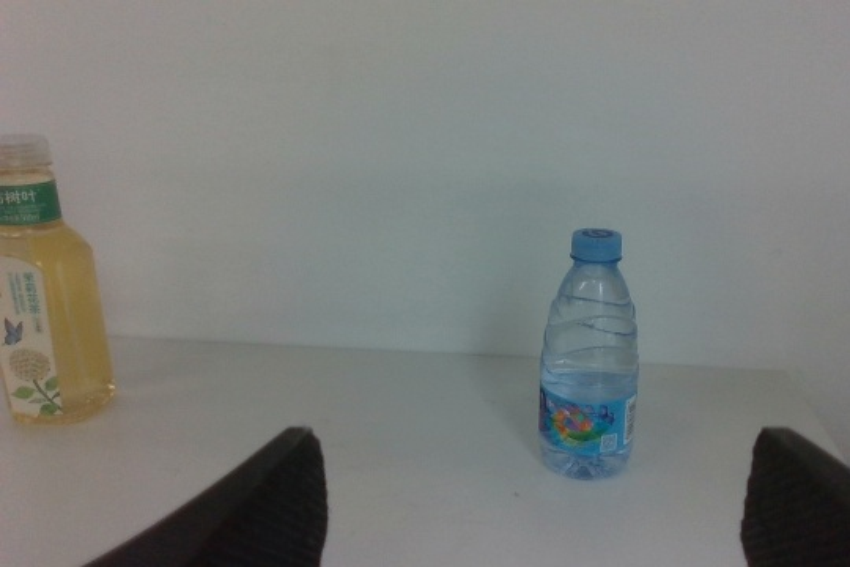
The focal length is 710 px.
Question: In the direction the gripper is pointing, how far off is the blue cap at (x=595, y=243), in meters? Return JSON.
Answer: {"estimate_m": 0.320}

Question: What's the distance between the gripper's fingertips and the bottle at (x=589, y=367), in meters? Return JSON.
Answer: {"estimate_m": 0.344}

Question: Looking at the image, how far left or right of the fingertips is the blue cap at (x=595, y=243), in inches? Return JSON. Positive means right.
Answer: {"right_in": 1.9}

